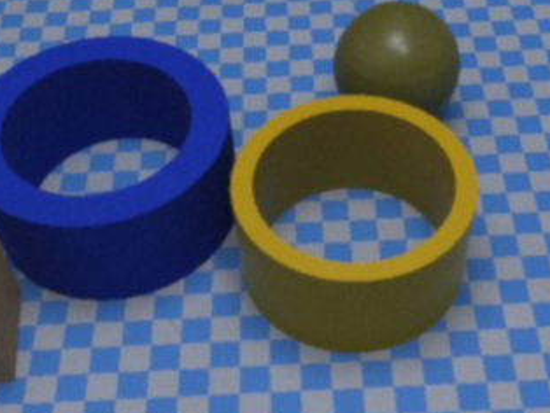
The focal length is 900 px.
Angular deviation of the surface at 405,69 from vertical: 39 degrees
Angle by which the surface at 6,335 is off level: 90 degrees
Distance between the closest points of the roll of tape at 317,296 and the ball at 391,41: 1.3 centimetres
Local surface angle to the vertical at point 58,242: 0 degrees
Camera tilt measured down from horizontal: 50 degrees
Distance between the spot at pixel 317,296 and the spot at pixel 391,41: 12.1 centimetres
